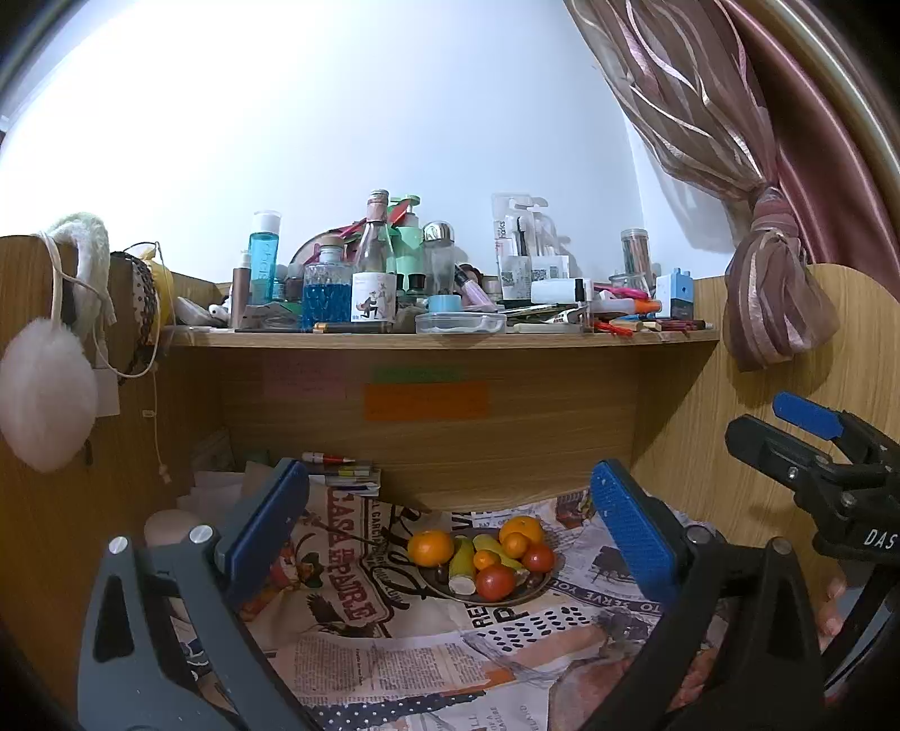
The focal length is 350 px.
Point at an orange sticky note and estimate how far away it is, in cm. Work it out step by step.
Position in the image: (386, 402)
Endpoints: (363, 402), (487, 400)
Size in pixels = √((487 - 363)² + (402 - 400)²) = 124 px
Real size ≈ 20.4 cm
Distance = focal length · real size / size in pixels = 350 · 20.4 / 124 = 57.6 cm
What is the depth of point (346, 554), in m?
0.41
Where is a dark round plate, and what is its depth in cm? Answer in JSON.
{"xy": [429, 574], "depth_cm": 39.4}
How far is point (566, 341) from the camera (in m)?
0.36
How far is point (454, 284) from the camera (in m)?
0.45
